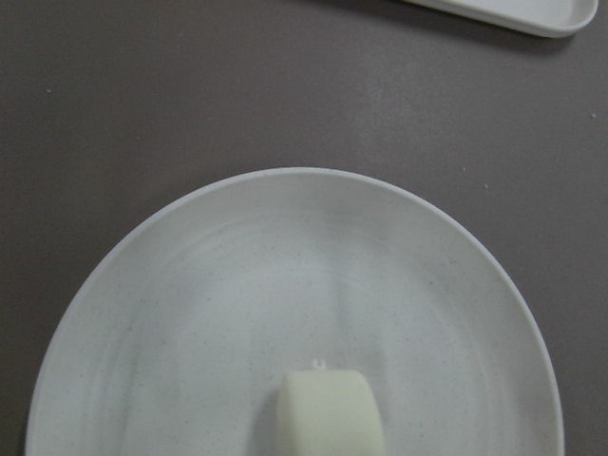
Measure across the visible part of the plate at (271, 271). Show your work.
Actual span ~ 18.4 cm
Opposite edges: (66, 312), (529, 312)
Span in pixels = 529 - 66 = 463 px
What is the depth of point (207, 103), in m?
0.221
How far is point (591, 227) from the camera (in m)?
0.235
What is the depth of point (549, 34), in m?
0.260
